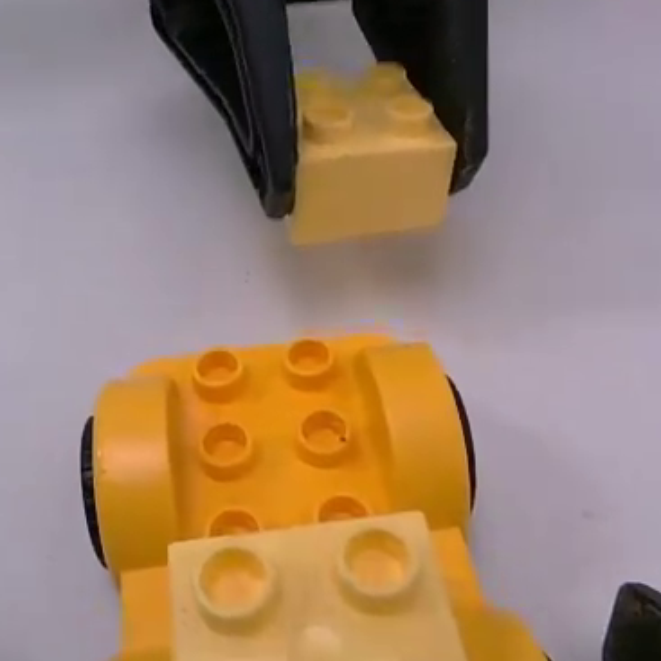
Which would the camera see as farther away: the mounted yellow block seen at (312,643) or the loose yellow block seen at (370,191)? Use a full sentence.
When the mounted yellow block seen at (312,643) and the loose yellow block seen at (370,191) are compared by camera distance, the farther is the loose yellow block.
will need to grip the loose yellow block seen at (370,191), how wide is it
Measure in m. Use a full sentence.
The true width of the loose yellow block seen at (370,191) is 0.030 meters.
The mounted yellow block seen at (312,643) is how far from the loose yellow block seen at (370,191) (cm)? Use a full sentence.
The vector from the loose yellow block seen at (370,191) to the mounted yellow block seen at (312,643) has a length of 9.0 centimeters.
